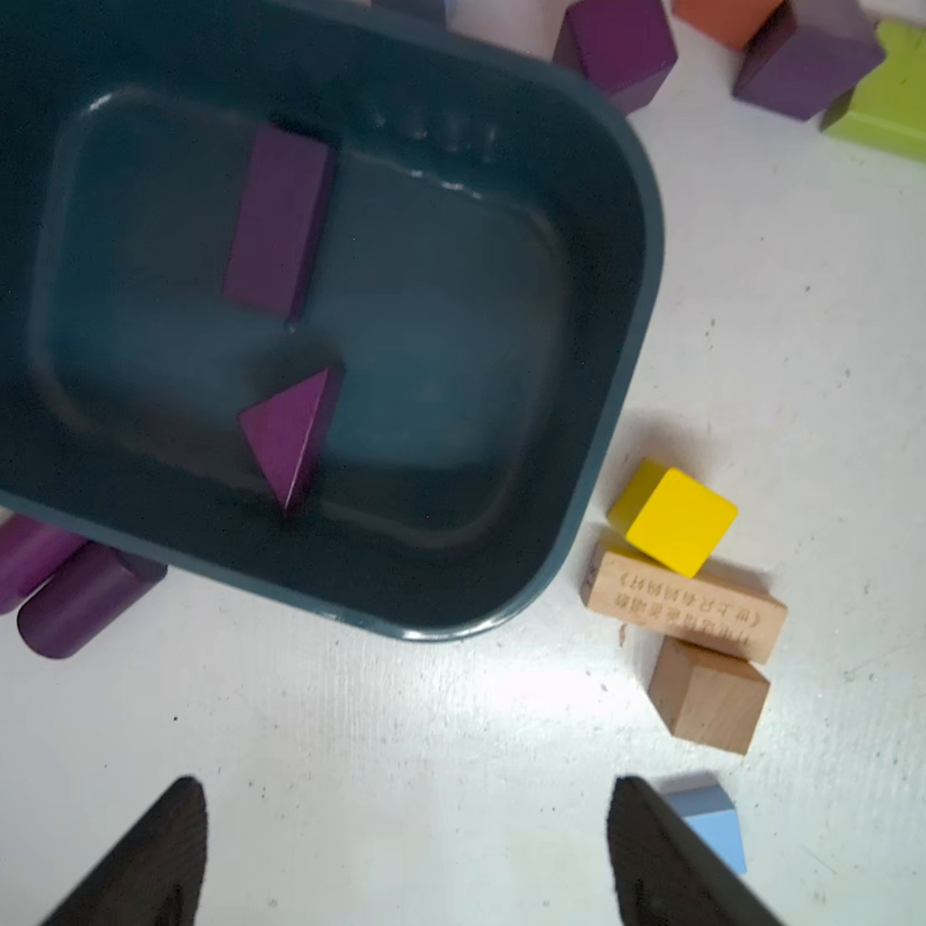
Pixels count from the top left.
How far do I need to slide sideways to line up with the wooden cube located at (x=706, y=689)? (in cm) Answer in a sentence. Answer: It's 11.4 centimetres to the right.
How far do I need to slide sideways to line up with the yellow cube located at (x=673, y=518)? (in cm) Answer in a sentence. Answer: It's 9.7 centimetres to the right.
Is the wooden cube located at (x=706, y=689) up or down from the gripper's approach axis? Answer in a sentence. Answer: In the end effector's frame, the vertical direction toward the wooden cube located at (x=706, y=689) is down.
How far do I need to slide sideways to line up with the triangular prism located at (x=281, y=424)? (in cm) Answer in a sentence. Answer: It's 4.6 centimetres to the left.
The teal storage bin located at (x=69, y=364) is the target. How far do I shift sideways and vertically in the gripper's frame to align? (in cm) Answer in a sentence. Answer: It's 14.5 centimetres to the left and 2.5 centimetres up.
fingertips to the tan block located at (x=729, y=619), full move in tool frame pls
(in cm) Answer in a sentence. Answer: The TCP reaches the tan block located at (x=729, y=619) after a tool-frame translation of 12.9 centimetres to the right, 5.5 centimetres down and 11.6 centimetres forward.
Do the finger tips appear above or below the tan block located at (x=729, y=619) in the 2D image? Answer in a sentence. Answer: The finger tips appear below the tan block located at (x=729, y=619) in the 2D image.
